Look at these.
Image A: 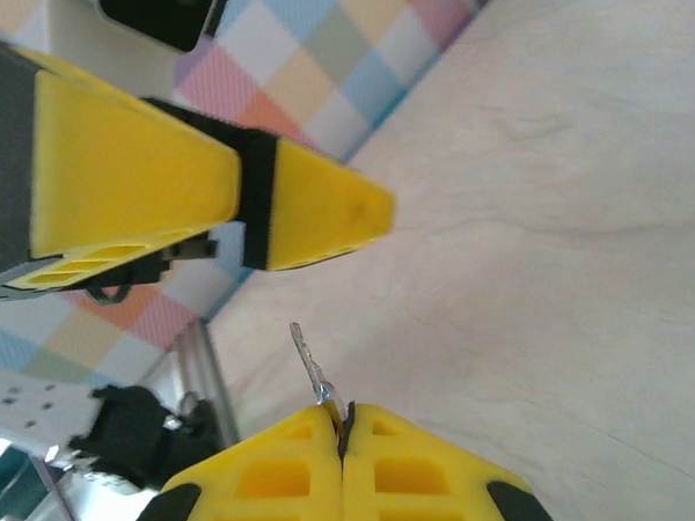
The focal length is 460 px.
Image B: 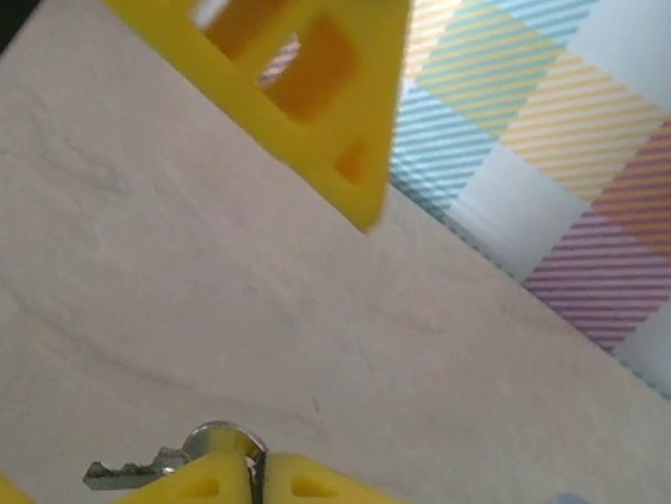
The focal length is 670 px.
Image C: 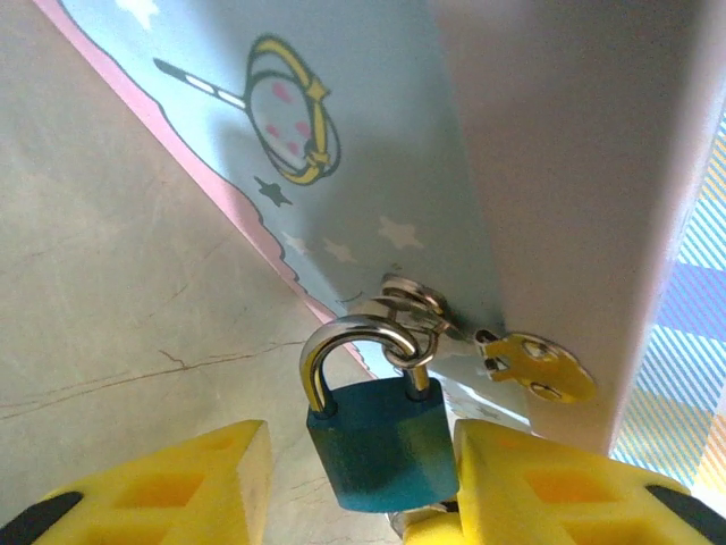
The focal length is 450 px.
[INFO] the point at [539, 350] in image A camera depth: 33cm
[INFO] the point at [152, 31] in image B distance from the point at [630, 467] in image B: 49cm
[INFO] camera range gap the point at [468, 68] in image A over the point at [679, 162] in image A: 29cm
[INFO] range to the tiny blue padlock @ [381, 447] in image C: 8cm
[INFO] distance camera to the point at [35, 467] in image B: 29cm
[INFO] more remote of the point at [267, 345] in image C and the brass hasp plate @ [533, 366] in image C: The point at [267, 345] in image C
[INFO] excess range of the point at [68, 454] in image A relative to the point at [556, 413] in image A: 9cm
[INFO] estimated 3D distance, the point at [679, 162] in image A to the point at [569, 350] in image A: 17cm
